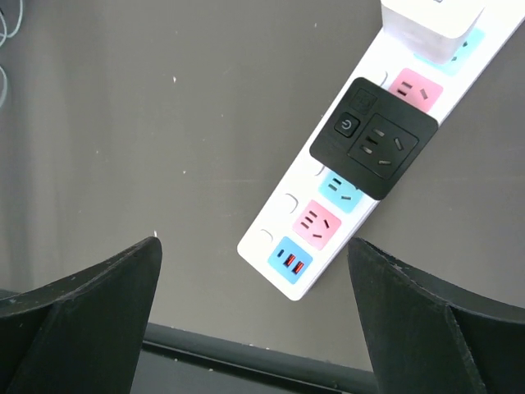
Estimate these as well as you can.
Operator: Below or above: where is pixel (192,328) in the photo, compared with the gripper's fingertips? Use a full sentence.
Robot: In the photo, pixel (192,328) is below the gripper's fingertips.
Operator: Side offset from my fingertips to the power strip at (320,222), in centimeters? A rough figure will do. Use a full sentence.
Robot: In the left-right direction, the power strip at (320,222) is displaced from the claw by 5 centimeters right.
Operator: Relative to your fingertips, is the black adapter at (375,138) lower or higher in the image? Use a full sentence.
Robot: In the image, the black adapter at (375,138) appears higher than the fingertips.
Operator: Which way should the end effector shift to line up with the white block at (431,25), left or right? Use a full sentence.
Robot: The lateral correction needed for the white block at (431,25) is to the right.
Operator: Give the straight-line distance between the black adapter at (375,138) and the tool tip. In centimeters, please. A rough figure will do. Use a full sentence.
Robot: The separation between the fingertips and the black adapter at (375,138) measures 11 centimeters.
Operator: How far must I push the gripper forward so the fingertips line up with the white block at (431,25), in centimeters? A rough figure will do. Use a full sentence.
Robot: The remaining forward travel before the fingers are even with the white block at (431,25) is 11 centimeters.
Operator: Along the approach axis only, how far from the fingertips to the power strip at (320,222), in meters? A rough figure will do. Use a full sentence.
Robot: The approach-axis offset between the TCP and the power strip at (320,222) is 0.08 meters.
